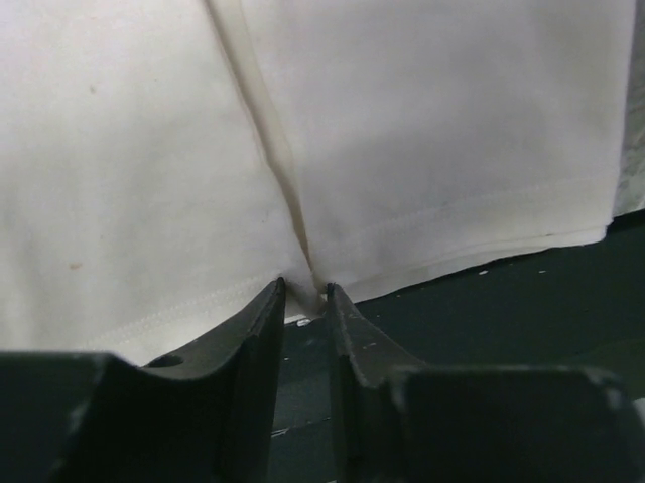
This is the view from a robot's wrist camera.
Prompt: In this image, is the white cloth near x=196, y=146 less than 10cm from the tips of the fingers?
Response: yes

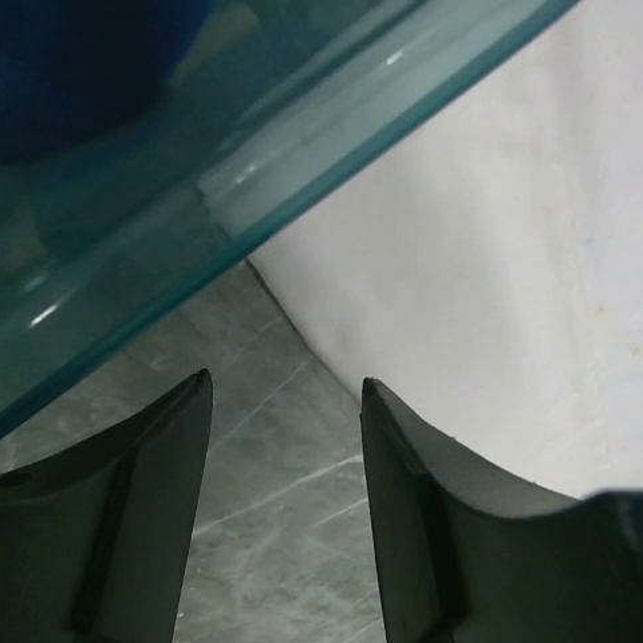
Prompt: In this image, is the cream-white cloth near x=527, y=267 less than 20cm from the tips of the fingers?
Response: yes

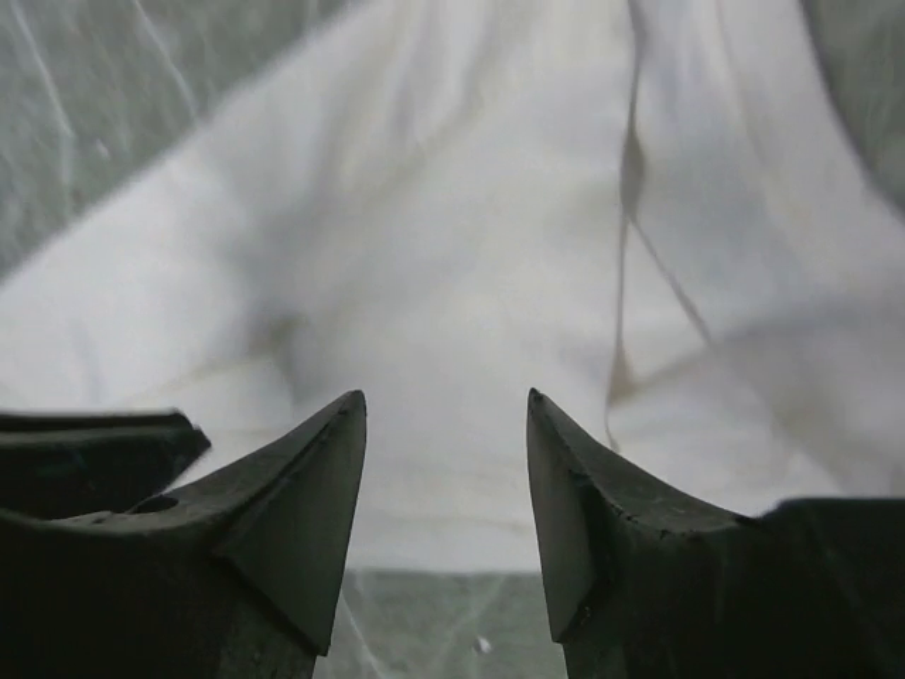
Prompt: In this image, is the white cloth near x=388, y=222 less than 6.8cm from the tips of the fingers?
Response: no

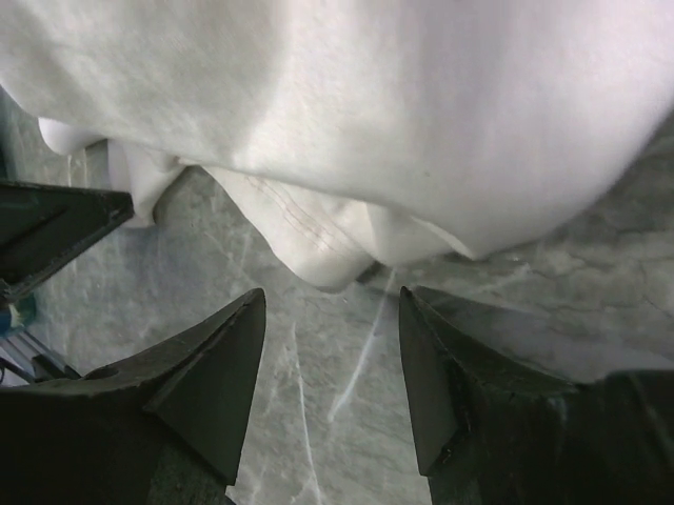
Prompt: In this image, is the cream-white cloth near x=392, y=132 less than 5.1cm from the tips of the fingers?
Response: no

